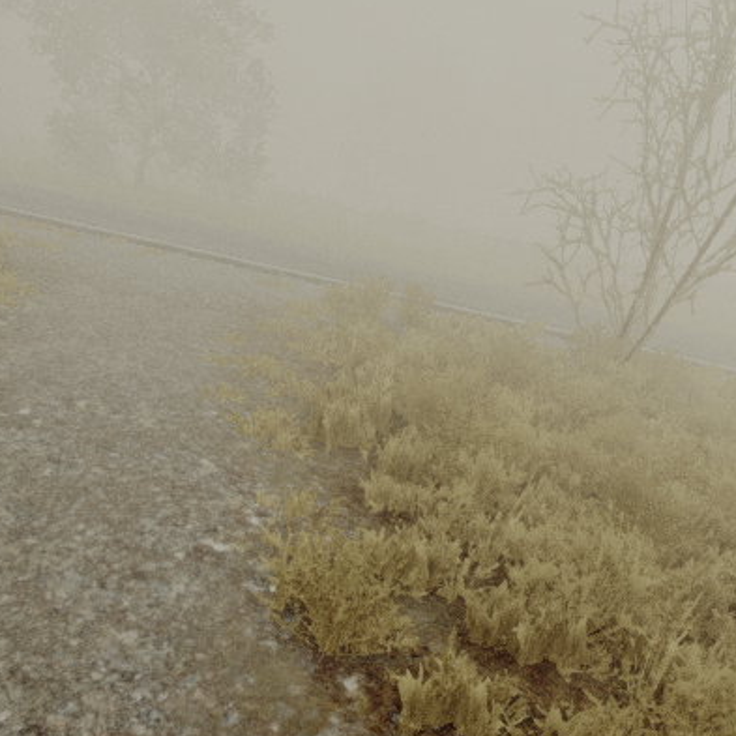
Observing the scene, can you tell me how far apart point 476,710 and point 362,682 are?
1.77 feet

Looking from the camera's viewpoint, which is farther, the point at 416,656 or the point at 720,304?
the point at 720,304

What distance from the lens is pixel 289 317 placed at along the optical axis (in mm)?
9428

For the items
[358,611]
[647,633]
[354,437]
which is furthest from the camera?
[354,437]

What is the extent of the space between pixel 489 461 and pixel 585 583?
1.28m

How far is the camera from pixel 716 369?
31.6ft

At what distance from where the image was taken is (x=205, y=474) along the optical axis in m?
4.27

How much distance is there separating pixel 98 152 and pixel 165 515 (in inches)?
1144

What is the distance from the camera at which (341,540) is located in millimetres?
3706

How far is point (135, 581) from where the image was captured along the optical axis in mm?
3008

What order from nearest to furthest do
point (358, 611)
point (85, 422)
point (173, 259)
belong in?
point (358, 611) < point (85, 422) < point (173, 259)

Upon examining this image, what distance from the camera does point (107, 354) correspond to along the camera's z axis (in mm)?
6344

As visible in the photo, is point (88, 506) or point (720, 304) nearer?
point (88, 506)

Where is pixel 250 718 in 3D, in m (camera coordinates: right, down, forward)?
(-0.49, 1.45, 2.36)

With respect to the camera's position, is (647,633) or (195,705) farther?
(647,633)

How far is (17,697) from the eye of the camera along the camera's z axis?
7.26 feet

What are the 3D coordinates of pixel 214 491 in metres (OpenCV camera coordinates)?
(-1.07, 0.87, 4.06)

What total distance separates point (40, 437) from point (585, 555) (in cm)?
378
